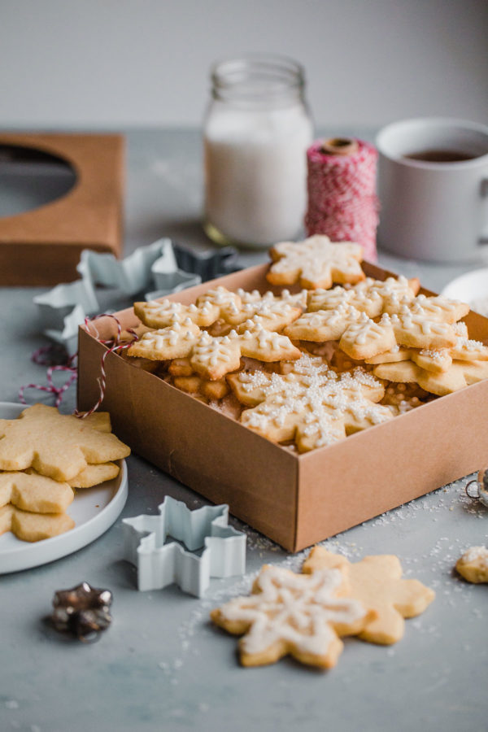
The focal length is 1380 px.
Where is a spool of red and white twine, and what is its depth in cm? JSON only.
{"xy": [342, 191], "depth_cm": 89.3}
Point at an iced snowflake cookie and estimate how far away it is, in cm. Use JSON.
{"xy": [214, 346], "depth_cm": 71.1}
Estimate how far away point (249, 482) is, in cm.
68.2
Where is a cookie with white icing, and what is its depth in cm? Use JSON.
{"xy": [294, 617], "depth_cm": 63.2}
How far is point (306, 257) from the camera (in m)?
0.812
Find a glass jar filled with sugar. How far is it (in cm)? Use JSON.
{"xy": [255, 150], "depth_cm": 93.2}
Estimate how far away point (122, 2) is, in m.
1.258
